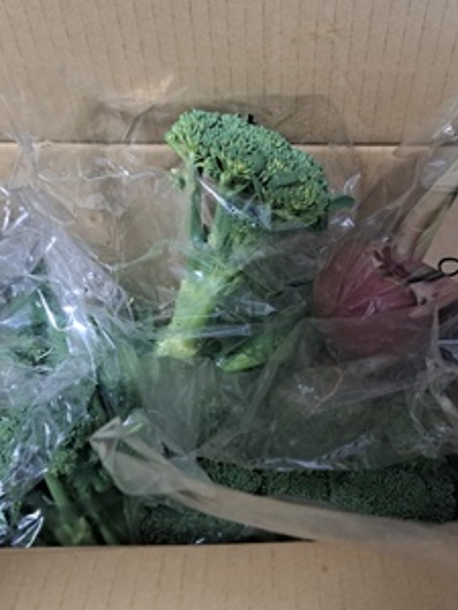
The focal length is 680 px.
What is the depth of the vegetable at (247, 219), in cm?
38.0
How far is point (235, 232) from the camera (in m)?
0.33
